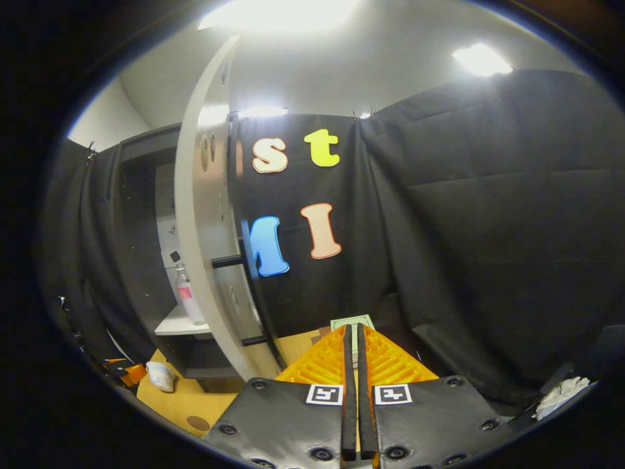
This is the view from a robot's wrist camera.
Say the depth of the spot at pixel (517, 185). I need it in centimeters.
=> 45.2 centimeters
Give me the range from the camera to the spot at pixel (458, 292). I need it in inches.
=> 28.8 inches
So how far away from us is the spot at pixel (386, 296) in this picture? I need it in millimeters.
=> 1077 millimeters
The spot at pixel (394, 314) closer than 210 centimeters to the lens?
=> yes
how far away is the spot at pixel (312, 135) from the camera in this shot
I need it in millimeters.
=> 1124 millimeters
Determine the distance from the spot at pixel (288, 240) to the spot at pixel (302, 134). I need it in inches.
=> 27.7 inches
